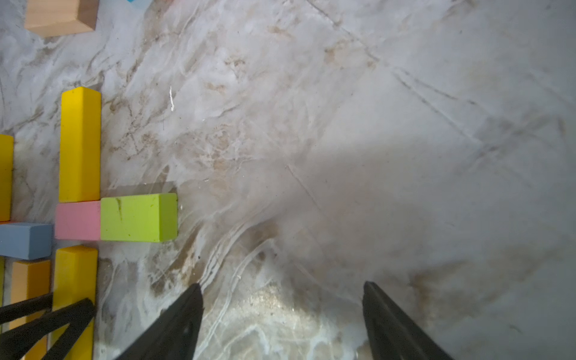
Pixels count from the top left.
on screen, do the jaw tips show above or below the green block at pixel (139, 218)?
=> Below.
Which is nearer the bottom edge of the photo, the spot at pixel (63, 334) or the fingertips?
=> The spot at pixel (63, 334).
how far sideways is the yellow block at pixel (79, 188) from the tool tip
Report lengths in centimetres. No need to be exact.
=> Left 17 cm.
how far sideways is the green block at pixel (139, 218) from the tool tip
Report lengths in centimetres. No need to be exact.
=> Left 10 cm.
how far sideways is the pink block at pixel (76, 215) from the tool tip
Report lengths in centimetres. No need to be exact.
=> Left 17 cm.
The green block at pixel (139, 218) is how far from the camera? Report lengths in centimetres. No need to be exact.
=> 14 cm.
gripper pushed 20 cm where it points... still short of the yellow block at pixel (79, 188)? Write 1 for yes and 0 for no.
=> 0
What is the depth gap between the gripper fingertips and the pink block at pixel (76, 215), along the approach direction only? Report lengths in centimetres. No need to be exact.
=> 7 cm.
